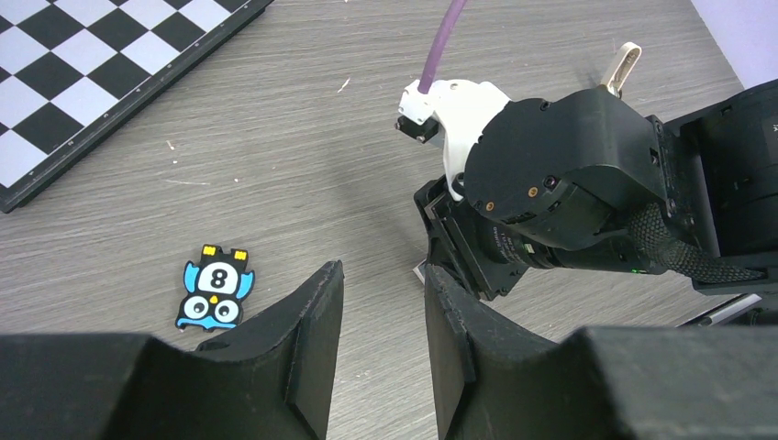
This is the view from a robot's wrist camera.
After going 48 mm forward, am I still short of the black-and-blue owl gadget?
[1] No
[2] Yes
2
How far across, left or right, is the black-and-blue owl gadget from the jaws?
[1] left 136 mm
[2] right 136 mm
1
